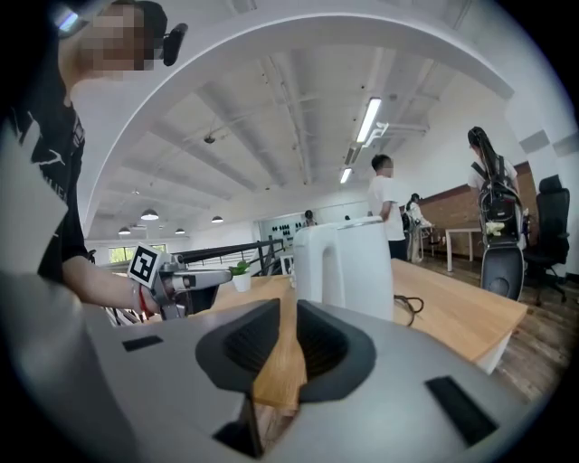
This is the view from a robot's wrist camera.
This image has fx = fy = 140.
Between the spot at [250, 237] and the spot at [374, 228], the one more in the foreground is the spot at [374, 228].
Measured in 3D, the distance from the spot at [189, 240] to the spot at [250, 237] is 4.43 meters.
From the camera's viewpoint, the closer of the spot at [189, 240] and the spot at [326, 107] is the spot at [326, 107].
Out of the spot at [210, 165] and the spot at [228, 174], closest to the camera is the spot at [210, 165].
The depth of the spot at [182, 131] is 2.34 meters.
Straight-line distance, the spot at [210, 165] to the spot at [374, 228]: 5.17 meters.
